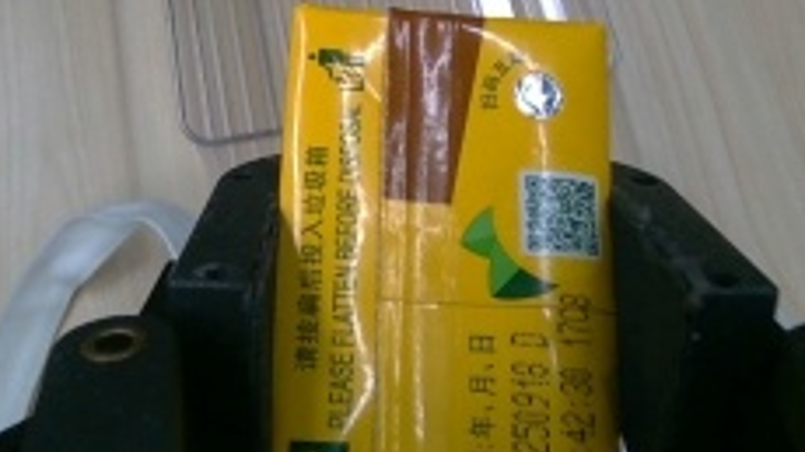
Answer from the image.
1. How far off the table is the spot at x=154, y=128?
0.000m.
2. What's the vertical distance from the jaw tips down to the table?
0.209m.
